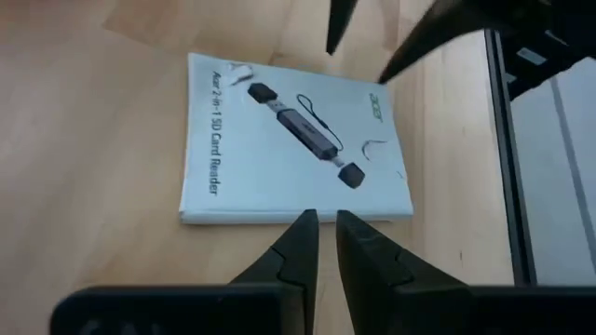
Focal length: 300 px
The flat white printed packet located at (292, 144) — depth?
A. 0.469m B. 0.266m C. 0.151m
C. 0.151m
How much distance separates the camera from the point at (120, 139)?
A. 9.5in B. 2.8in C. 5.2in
C. 5.2in
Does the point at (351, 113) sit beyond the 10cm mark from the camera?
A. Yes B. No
A. Yes
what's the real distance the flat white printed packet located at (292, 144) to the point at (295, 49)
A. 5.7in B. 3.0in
B. 3.0in
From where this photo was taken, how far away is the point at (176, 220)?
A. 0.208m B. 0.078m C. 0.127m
C. 0.127m
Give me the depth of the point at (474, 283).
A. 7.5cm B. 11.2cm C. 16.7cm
C. 16.7cm
